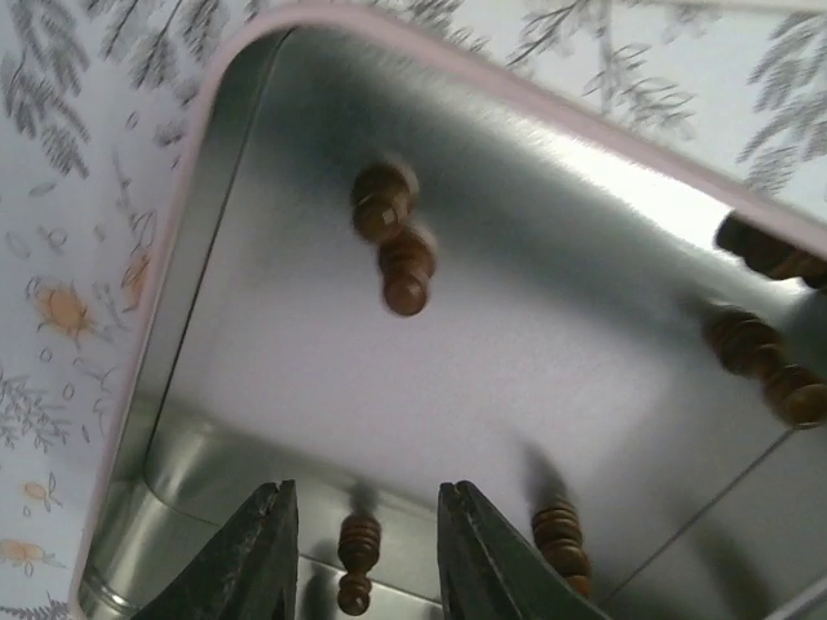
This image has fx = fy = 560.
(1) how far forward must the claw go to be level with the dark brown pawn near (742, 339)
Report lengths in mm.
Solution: about 60 mm
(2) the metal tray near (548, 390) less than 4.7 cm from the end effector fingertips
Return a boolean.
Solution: false
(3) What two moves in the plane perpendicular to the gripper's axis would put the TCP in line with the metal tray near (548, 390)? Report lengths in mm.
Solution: 58 mm to the right, 25 mm down
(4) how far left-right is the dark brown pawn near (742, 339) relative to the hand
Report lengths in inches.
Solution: 4.0 in to the right
